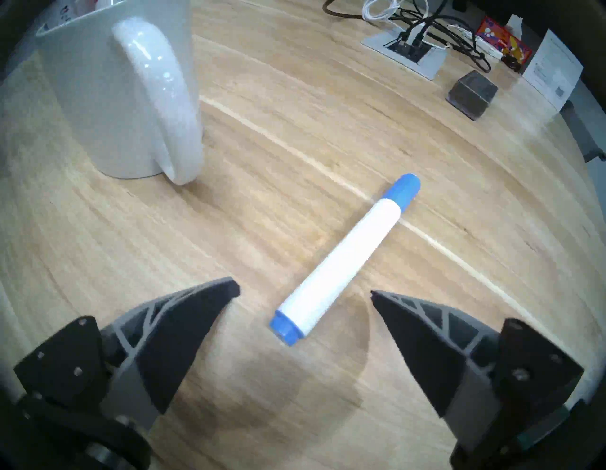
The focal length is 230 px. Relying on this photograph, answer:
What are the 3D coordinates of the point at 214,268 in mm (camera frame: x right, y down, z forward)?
(-44, 20, 117)

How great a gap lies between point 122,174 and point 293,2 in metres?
0.473

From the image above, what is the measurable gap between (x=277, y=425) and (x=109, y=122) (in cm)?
15.8

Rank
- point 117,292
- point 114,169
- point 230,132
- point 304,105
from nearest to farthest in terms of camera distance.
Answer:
point 117,292
point 114,169
point 230,132
point 304,105

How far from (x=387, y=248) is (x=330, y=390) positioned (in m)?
0.086

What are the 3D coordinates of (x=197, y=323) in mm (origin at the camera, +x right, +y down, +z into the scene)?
(-39, 36, 85)

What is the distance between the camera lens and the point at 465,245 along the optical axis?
156 millimetres

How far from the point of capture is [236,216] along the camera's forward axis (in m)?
0.133

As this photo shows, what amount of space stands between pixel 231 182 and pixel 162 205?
0.043 m

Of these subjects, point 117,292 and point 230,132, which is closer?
point 117,292

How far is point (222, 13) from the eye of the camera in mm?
282

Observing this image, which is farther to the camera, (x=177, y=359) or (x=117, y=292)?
(x=117, y=292)

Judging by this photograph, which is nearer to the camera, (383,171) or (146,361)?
(146,361)

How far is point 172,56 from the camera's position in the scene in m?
0.067

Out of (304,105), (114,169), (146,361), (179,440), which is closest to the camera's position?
(146,361)

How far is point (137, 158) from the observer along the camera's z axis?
117mm

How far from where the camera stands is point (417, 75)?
285mm

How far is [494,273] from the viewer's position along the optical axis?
15.0cm

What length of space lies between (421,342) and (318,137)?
0.511ft

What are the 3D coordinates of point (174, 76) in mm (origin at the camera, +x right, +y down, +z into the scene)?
(-42, -52, 69)

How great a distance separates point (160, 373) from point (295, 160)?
0.142m

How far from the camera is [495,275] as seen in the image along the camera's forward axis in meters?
0.150

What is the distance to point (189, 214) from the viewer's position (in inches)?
5.02
